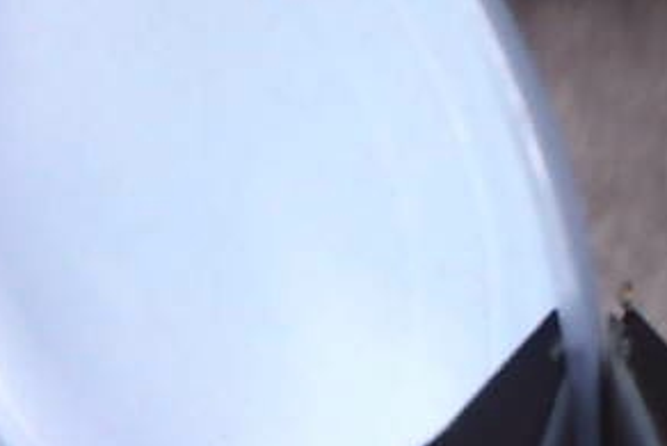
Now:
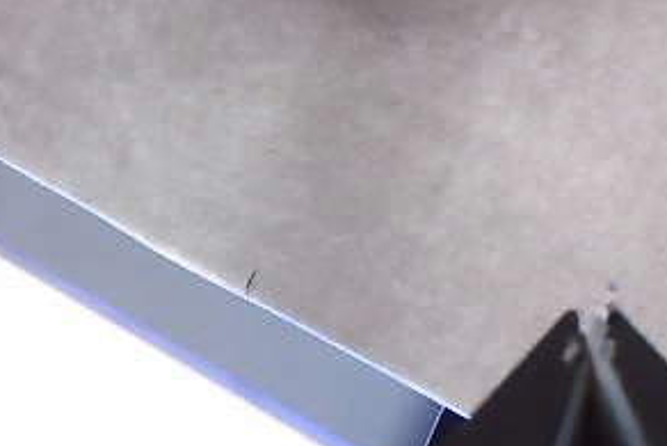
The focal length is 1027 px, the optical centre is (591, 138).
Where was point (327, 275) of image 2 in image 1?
out of view
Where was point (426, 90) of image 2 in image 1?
hidden
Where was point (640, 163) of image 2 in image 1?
out of view
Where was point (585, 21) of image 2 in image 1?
hidden
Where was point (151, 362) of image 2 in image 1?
out of view
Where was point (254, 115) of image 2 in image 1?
out of view
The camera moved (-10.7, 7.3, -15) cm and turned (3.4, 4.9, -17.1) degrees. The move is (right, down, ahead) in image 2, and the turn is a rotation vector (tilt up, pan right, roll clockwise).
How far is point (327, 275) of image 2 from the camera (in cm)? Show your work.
In image 1: out of view, so can't triangulate
Depth ≈ 46.3 cm
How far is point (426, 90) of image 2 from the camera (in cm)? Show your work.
In image 1: hidden, so can't triangulate
Depth ≈ 46.6 cm
